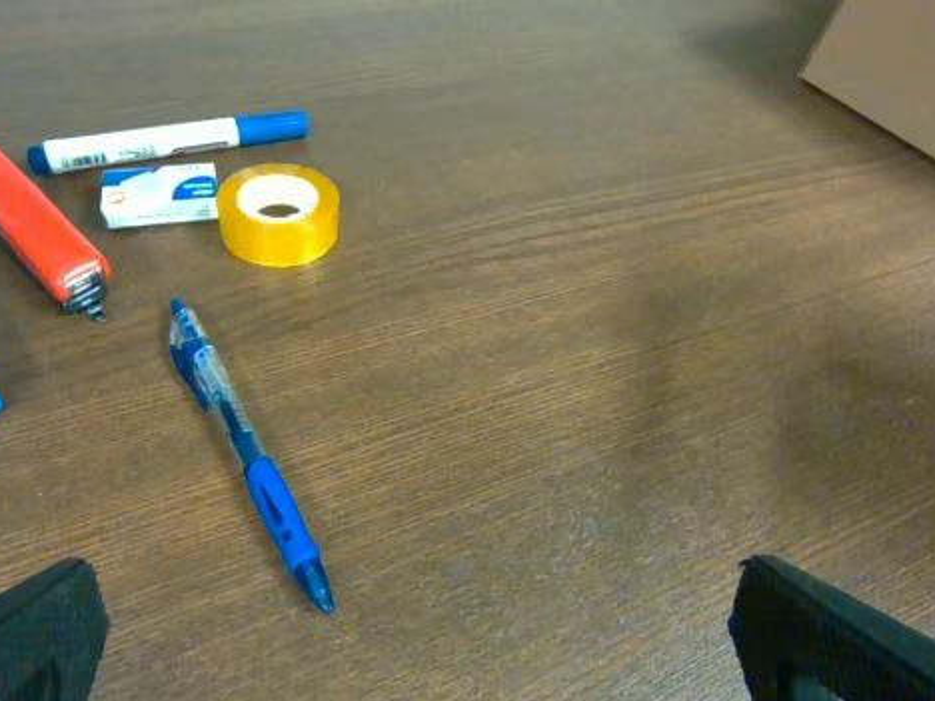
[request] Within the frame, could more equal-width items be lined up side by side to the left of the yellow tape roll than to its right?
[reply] no
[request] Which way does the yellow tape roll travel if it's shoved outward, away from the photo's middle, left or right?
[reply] left
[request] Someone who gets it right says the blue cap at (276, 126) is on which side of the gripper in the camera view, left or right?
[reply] left
